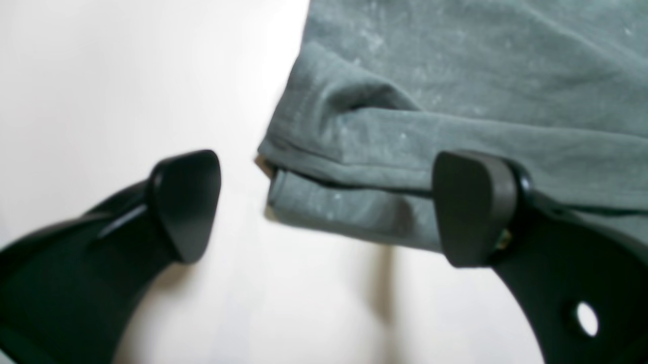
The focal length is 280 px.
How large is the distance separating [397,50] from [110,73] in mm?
147

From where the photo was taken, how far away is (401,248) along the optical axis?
0.140 meters

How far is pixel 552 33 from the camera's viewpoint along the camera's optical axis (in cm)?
15.4

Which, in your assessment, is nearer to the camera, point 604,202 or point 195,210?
point 195,210

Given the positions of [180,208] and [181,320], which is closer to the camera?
[180,208]

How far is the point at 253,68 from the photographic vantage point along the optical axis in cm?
14.2

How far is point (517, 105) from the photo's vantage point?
15.0cm

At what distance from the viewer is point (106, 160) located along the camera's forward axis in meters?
0.132

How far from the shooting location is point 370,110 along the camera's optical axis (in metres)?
0.132

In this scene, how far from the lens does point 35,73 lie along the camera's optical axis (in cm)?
13.4

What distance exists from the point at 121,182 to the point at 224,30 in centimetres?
9.2

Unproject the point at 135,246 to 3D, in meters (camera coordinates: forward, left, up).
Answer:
(0.063, 0.045, -0.014)

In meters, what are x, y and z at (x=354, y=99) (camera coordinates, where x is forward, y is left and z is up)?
(0.129, -0.012, 0.040)

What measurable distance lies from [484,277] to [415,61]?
11.9cm

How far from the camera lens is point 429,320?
13.8 cm

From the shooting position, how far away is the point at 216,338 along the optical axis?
0.421 ft

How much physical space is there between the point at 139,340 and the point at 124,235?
0.329 feet

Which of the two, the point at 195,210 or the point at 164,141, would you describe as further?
the point at 164,141

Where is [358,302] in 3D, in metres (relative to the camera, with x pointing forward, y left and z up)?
(0.135, -0.014, -0.058)

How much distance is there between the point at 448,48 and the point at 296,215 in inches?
4.73

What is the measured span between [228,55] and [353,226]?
10.8cm
